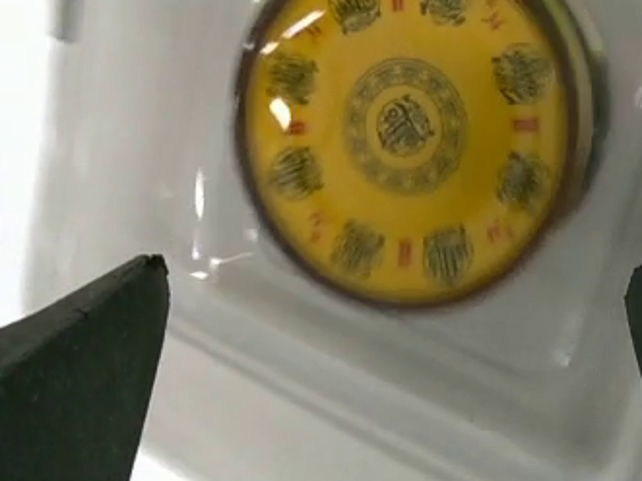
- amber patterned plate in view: Yes
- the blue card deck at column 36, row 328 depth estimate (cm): Not found
